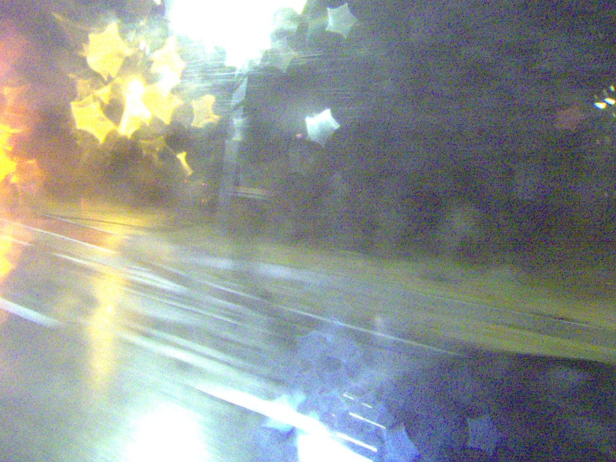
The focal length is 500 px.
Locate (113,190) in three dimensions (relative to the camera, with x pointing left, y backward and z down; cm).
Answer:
(1595, -4199, -322)

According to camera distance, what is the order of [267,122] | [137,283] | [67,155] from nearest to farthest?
[137,283], [267,122], [67,155]

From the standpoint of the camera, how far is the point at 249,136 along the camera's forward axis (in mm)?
10656

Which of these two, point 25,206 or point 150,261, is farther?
point 25,206

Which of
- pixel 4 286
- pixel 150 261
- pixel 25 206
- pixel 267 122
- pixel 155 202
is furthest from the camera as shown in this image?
pixel 155 202

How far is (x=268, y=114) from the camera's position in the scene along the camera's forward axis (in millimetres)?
10479

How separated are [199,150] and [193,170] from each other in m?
4.08

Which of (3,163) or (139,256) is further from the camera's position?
(3,163)

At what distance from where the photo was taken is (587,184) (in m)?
17.6

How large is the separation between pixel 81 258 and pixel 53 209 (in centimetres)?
1529

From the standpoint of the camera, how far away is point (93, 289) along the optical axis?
8075mm

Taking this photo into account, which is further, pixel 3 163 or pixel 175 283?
pixel 3 163

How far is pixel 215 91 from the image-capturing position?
1188 cm

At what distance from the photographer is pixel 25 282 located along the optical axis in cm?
785

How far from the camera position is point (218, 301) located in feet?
29.4

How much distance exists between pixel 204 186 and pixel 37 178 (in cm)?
1451

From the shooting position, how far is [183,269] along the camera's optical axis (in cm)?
1091

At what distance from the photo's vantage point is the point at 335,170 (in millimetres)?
24345

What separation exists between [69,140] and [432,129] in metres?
37.9

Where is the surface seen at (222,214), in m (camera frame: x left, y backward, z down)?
(3.27, -19.41, -0.61)

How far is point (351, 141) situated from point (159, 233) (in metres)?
9.52

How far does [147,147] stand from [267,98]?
43964mm

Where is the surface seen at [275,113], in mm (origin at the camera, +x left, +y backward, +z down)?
(678, -10441, -2339)
